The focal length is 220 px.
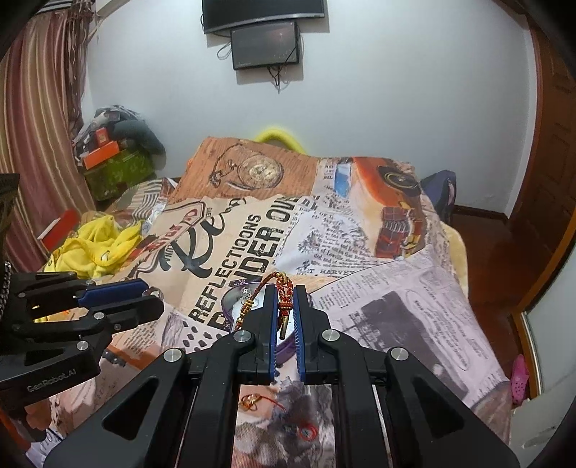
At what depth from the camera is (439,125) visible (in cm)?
103.9

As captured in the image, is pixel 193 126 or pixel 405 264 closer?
pixel 405 264

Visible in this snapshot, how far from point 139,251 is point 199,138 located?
1.255m

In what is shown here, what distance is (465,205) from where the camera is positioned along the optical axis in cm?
132.4

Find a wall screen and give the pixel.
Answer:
(266, 44)

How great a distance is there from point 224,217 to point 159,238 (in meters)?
0.196

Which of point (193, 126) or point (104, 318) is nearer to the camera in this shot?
point (104, 318)

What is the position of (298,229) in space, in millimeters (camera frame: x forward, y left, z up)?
(367, -29, 14)

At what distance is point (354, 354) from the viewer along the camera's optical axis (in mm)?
68

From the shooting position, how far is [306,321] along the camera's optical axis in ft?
0.295

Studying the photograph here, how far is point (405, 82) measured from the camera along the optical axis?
941mm

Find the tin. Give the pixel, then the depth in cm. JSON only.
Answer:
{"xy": [235, 301], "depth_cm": 24.4}

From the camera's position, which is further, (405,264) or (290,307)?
(405,264)

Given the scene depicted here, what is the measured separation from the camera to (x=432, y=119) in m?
1.032

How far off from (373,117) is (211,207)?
1.172m

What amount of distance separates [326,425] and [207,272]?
253 millimetres

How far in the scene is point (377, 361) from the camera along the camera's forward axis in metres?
0.066

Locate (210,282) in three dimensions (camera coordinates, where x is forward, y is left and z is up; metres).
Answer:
(0.297, 0.099, -0.062)

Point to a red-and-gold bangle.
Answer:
[283,307]

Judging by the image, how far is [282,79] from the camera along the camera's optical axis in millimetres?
1096
